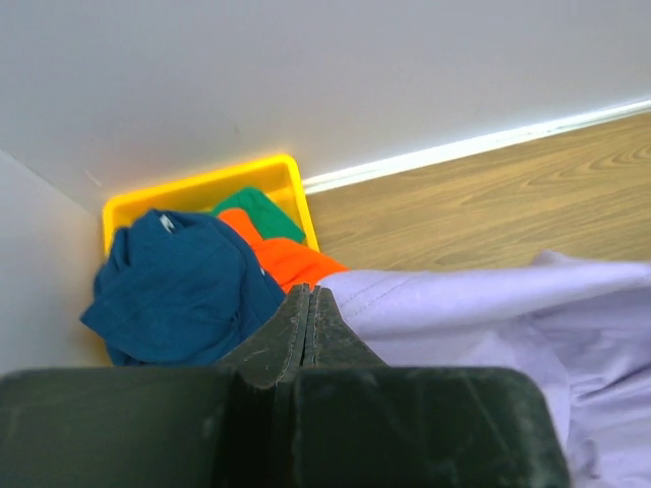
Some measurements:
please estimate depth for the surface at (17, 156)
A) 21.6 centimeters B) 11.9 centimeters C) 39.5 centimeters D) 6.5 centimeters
C
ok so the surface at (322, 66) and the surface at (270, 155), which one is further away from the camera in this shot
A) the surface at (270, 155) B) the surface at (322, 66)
A
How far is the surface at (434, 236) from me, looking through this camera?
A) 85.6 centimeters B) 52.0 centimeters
B
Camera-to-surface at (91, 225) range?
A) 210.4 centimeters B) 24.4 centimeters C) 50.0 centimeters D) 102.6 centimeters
C
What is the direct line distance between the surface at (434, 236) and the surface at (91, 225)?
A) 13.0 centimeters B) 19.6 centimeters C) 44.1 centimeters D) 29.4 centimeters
C
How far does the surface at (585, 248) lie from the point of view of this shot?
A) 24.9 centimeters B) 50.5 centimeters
B
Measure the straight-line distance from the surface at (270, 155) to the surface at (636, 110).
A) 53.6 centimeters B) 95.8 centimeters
A
